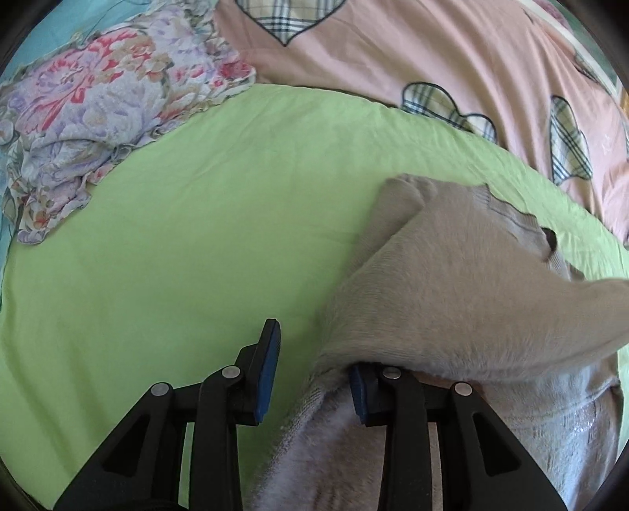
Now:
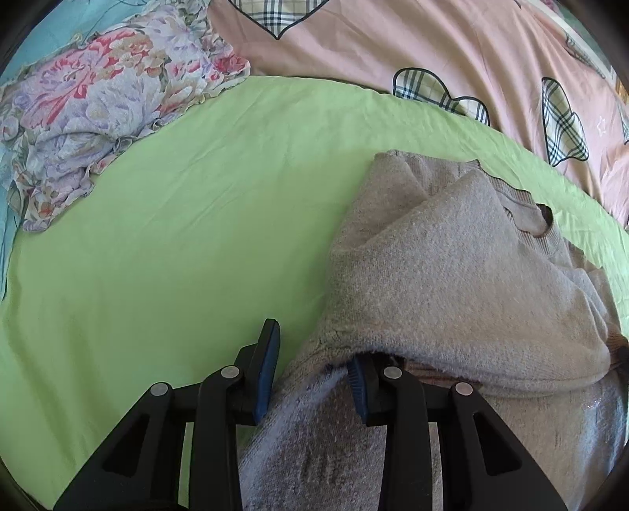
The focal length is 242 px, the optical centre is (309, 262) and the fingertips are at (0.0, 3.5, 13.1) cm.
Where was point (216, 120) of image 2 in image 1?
[219, 131]
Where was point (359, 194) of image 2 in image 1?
[369, 223]
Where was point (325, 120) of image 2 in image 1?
[334, 136]
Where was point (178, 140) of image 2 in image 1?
[179, 151]
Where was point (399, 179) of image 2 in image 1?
[409, 208]
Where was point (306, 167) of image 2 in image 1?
[314, 189]
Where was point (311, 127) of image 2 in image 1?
[319, 143]
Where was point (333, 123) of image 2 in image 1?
[342, 139]
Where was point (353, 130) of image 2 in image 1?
[362, 148]
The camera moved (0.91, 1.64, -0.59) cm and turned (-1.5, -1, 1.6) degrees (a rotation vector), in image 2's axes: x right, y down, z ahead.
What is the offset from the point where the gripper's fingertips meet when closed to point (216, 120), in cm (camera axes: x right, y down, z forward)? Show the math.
Match in image 1: (219, 131)
Lens distortion: too large to triangulate
Estimated depth ≈ 24.9 cm
Right of the camera ≈ -11.7 cm
Down from the camera ≈ -17.8 cm
Offset = (right, down, depth) − fingertips = (-11.7, -17.8, 24.9) − (0.0, 3.5, 13.1) = (-11.7, -21.3, 11.8) cm
Between the fingers? no
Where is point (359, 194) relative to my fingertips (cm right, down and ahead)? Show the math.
Match in image 1: (369, 223)
Lens distortion: too large to triangulate
Estimated depth ≈ 17.4 cm
Right of the camera ≈ 3.7 cm
Down from the camera ≈ -5.1 cm
Offset = (right, down, depth) − fingertips = (3.7, -5.1, 17.4) − (0.0, 3.5, 13.1) = (3.7, -8.6, 4.3) cm
Between the fingers? no
